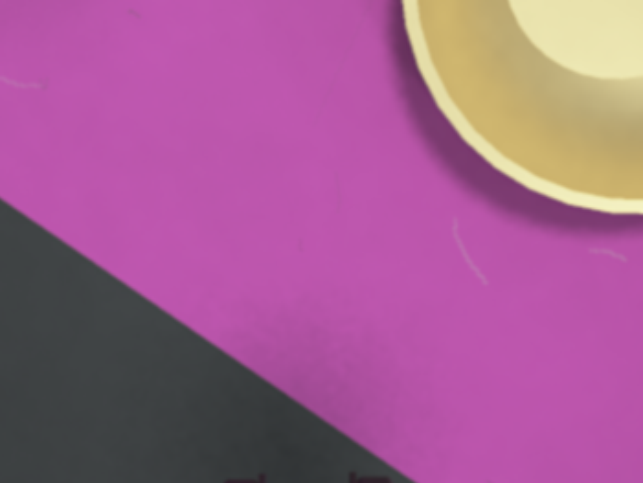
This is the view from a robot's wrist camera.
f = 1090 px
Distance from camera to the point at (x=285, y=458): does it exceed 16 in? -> No
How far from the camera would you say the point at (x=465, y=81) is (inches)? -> 10.2 in
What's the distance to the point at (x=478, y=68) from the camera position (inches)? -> 10.4 in
